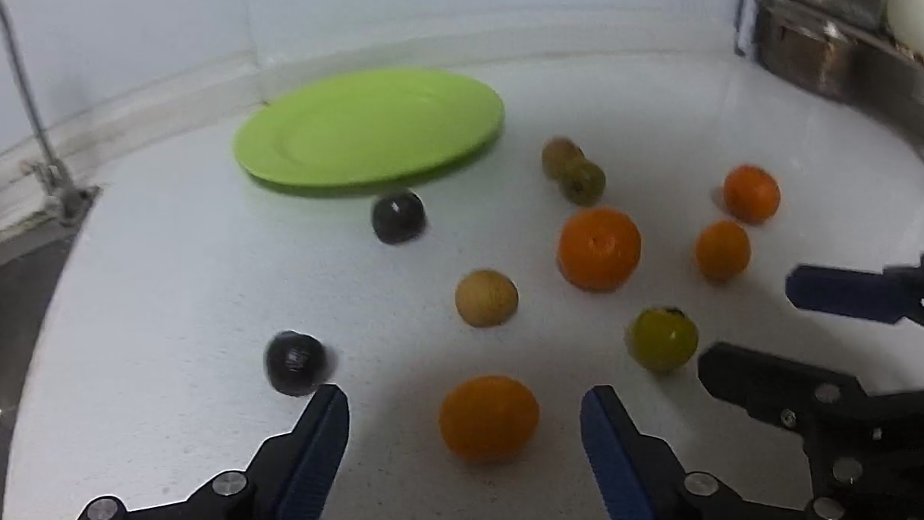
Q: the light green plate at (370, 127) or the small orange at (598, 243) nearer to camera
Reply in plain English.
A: It looks like the small orange is nearer.
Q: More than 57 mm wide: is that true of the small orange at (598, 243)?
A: No
